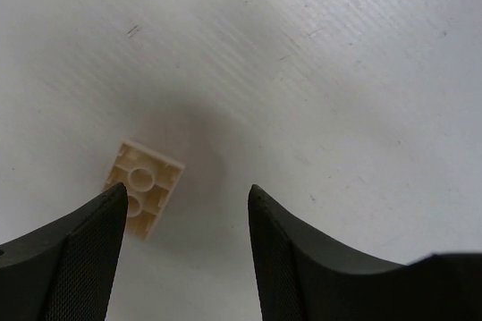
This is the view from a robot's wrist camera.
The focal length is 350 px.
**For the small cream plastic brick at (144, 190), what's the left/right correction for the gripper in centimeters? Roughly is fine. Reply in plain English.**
It comes to 2cm left.

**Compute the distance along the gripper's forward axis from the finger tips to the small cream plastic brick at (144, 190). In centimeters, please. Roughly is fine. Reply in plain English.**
Estimated 1cm.

